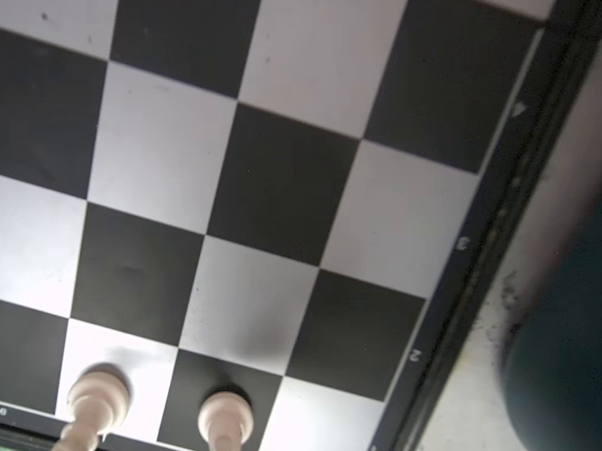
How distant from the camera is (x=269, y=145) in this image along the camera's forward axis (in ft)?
0.38

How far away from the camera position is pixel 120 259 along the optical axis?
4.41 inches

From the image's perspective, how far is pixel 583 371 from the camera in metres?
0.12

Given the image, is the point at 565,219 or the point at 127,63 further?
the point at 565,219

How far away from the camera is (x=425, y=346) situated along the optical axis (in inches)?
5.24

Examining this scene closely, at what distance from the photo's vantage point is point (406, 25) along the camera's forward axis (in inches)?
4.66

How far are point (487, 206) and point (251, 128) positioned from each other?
0.235ft

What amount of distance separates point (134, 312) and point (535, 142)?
124mm

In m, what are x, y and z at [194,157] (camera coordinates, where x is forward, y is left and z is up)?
(0.113, 0.031, 0.018)

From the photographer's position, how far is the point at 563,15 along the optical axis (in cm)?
12.5

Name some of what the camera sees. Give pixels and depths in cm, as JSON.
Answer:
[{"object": "board", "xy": [160, 160], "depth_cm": 11.1}]

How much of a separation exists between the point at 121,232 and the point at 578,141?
149 mm

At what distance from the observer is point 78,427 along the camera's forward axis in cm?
9.6

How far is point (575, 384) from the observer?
0.12 m

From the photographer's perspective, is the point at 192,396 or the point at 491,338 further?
the point at 491,338

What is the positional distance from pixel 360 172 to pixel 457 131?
0.03m

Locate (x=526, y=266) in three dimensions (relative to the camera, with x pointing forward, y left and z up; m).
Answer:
(0.157, -0.077, -0.015)

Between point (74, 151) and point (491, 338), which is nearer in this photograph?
point (74, 151)
